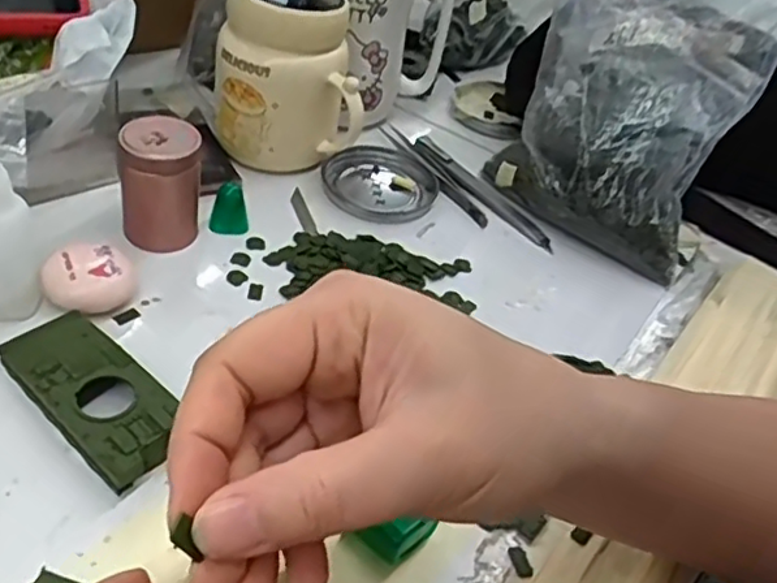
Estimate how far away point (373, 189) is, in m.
0.511
